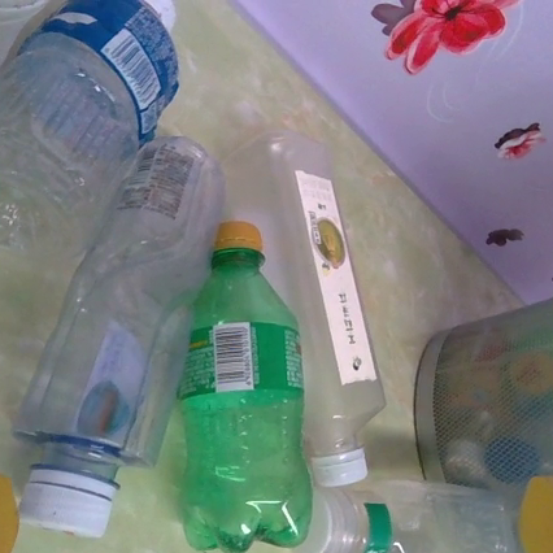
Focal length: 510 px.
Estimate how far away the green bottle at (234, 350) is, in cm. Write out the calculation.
Physical size ≈ 15.7 cm
Opposite edges: (225, 222), (250, 547)
Size in pixels = √((250 − 225)² + (547 − 222)²) = 326 px
Depth = focal length × physical size ÷ size in pixels = 510 × 15.7 ÷ 326 = 24.6 cm
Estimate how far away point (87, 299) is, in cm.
20.1
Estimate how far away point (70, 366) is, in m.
0.185
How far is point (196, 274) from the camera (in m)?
0.232
